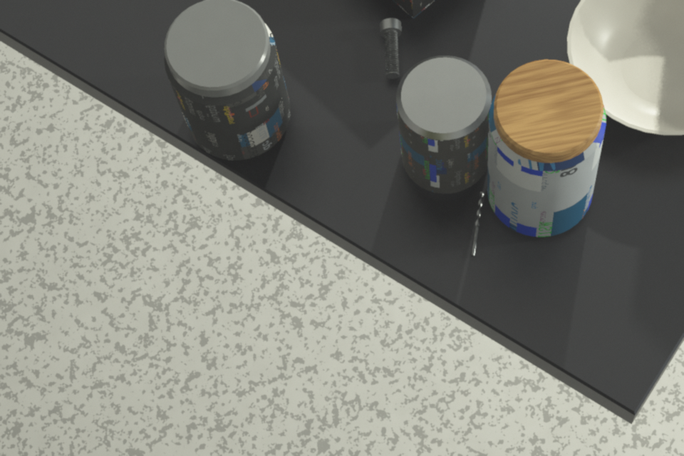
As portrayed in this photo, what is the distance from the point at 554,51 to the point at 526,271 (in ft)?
0.67

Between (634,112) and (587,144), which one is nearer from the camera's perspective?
(587,144)

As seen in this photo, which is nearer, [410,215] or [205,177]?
[410,215]

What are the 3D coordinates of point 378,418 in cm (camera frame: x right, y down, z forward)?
(4.8, 24.9, 191.3)

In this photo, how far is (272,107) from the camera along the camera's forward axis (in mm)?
1191

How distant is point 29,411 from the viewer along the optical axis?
195.6cm

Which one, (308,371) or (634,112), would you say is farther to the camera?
(308,371)

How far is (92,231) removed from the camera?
2.05 metres

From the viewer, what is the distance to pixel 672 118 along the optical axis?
1.22 metres

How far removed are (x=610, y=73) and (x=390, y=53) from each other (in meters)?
0.19

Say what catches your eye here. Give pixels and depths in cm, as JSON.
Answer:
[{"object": "can", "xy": [444, 123], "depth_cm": 112.1}]

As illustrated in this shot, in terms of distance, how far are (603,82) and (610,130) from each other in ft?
0.14

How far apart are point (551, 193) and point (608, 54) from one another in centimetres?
19.7

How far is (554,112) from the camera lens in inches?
42.05

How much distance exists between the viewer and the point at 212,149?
123.0 cm

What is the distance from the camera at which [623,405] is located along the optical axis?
1.14 metres

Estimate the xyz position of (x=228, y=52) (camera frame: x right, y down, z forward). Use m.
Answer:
(-0.089, -0.137, 1.140)

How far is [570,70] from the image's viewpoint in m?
1.08
